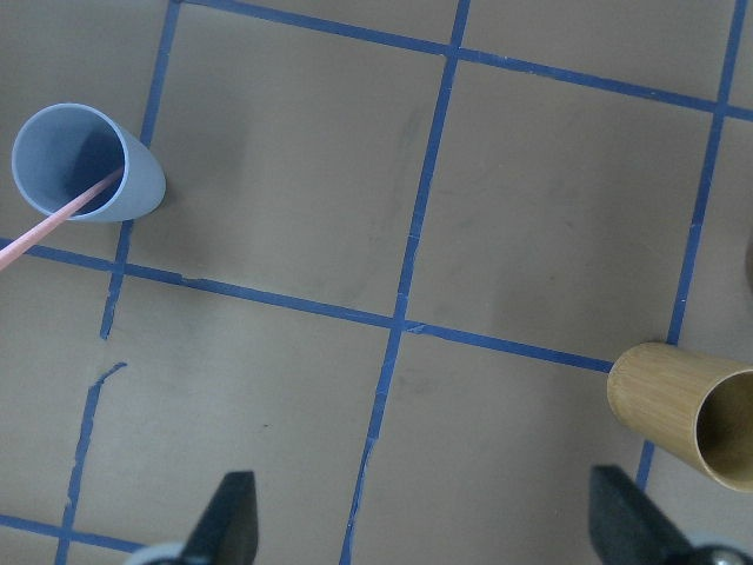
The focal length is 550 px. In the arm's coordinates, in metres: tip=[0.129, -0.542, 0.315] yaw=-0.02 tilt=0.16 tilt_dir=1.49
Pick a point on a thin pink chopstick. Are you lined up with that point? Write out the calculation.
Thin pink chopstick: at (14, 250)
Spot straight below the gripper: (391, 366)
Error right in the image ≈ -0.218 m
Error up in the image ≈ 0.088 m
Image right, in the arm's axes = (cos(yaw), sin(yaw)) = (cos(-0.02), sin(-0.02)) = (1.000, -0.020)
Image up, in the arm's axes = (-sin(yaw), cos(yaw)) = (0.020, 1.000)
Move = error right × image right + error up × image up = -0.218 × (1.000, -0.020) + 0.088 × (0.020, 1.000) = (-0.216, 0.092) m
Target = tip + move = (0.129, -0.542) + (-0.216, 0.092) = (-0.087, -0.450) m
Distance to move = √((-0.216)² + 0.092²) = 0.235 m
Lined up (within 0.02 m)? 0.235 ≥ 0.02, so no
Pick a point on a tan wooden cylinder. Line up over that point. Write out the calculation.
Tan wooden cylinder: at (684, 399)
Spot straight below the gripper: (391, 366)
Error right in the image ≈ 0.192 m
Error up in the image ≈ -0.014 m
Image right, in the arm's axes = (cos(yaw), sin(yaw)) = (cos(-0.02), sin(-0.02)) = (1.000, -0.020)
Image up, in the arm's axes = (-sin(yaw), cos(yaw)) = (0.020, 1.000)
Move = error right × image right + error up × image up = 0.192 × (1.000, -0.020) + (-0.014) × (0.020, 1.000) = (0.192, -0.018) m
Target = tip + move = (0.129, -0.542) + (0.192, -0.018) = (0.321, -0.560) m
Distance to move = √(0.192² + (-0.018)²) = 0.193 m
Lined up before moving (within 0.02 m)? 0.193 ≥ 0.02, so no
